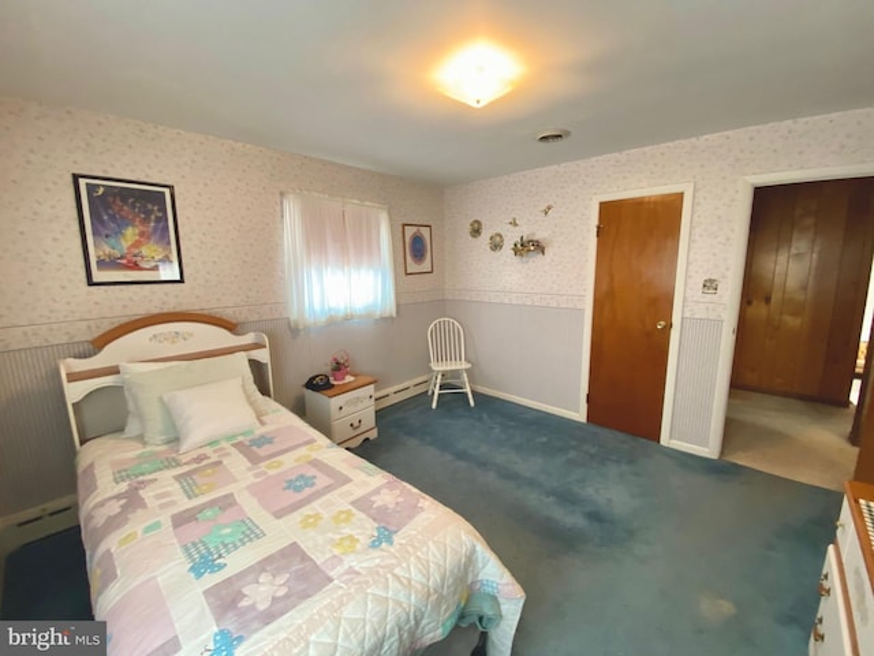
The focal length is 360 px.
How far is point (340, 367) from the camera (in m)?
3.094
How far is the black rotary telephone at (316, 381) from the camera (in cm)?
293.3
